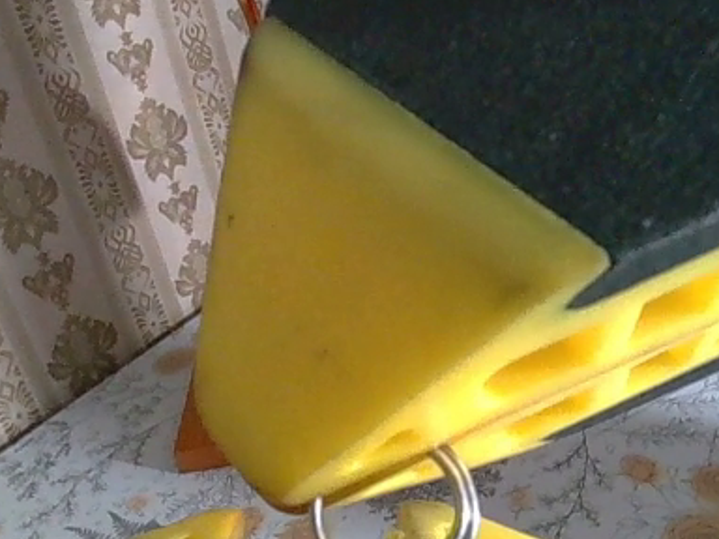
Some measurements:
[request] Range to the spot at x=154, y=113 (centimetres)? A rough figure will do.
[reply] Approximately 63 cm.
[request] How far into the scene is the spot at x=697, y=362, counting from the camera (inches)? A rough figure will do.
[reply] Its depth is about 3 in.
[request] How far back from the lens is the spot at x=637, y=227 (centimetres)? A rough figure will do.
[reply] About 5 cm from the camera.
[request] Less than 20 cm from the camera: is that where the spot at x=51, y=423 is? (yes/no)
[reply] no
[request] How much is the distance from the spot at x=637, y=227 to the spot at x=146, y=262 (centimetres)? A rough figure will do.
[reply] Around 63 cm, point to point.
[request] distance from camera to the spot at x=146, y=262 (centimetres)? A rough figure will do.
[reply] It's 64 cm away.
